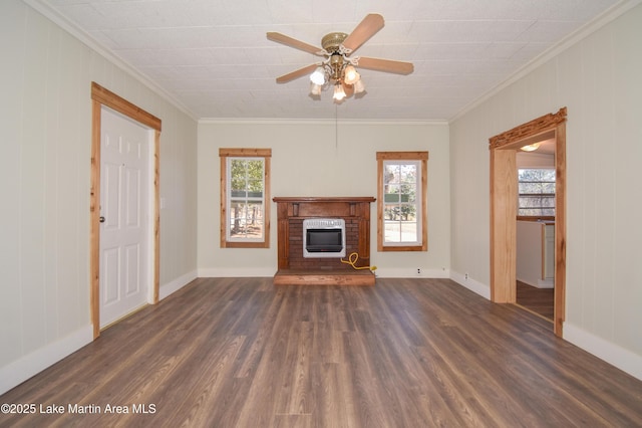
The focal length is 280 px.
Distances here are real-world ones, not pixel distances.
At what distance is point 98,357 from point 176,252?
6.73 feet

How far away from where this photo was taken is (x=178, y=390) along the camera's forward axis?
1.81 metres

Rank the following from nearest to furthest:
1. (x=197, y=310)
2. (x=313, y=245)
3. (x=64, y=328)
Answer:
(x=64, y=328), (x=197, y=310), (x=313, y=245)

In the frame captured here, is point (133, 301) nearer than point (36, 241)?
No

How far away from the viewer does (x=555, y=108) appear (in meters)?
2.71

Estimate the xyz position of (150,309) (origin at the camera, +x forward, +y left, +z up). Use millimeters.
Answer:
(3307, 1986, -1119)

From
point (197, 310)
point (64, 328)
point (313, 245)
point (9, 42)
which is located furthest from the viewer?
point (313, 245)

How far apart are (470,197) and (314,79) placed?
3.13m

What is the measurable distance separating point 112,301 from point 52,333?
2.61ft

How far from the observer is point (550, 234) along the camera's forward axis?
4168 millimetres

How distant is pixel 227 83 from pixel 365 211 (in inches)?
111

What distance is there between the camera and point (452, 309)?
10.9 feet

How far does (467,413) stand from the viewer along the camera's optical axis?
5.28ft

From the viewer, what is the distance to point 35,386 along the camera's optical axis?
73.0 inches

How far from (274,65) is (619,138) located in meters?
3.07

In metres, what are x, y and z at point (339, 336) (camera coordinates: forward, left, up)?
(2.60, -0.17, -1.12)

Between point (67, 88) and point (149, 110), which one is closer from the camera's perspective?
point (67, 88)

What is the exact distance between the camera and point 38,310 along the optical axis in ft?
6.71

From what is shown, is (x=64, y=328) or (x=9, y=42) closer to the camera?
(x=9, y=42)

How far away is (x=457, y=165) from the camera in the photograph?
464 centimetres

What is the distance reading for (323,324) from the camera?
2.87 metres

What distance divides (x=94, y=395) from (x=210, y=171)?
3686 mm

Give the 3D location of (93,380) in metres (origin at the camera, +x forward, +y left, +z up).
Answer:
(1.92, 1.54, -1.13)
